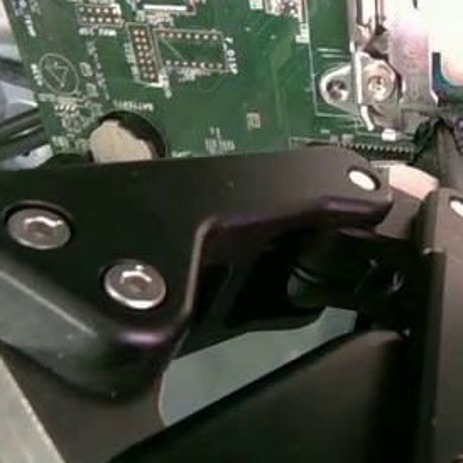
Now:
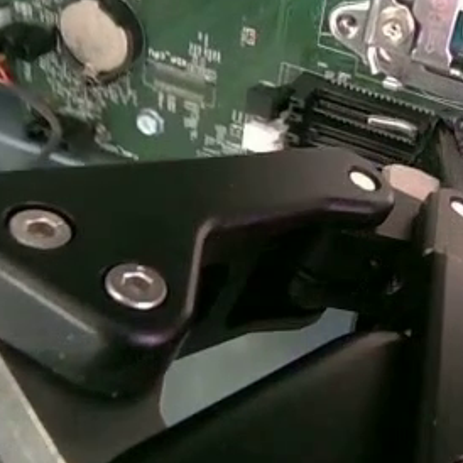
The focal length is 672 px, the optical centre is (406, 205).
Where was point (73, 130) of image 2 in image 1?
hidden
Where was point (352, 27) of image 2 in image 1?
[343, 91]
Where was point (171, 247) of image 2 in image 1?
on the gripper
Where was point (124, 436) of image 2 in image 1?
on the gripper
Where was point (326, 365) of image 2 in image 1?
on the gripper
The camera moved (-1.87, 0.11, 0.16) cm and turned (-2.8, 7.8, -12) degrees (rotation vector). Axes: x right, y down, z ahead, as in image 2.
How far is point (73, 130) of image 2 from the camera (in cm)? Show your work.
Match in image 1: hidden, so can't triangulate
Depth by eye ≈ 20.3 cm
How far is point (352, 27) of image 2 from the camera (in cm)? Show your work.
Match in image 1: (343, 91)
Lens distortion: small
Corrected for the turn = (343, 91) rotated by (2.8, -7.8, 12) degrees = (278, 34)
Shift in x = 278 - 352 = -74 px
Pixels from centre = 278 - 406 = -128 px
Depth = (focal length · move right - pixels from centre · move ahead) / shift = (672 · (-1.87) - (-128) · 0.16) / (-74) = (-1256.64 - (-20.48)) / (-74) = -1236.16 / (-74) = 16.7 cm
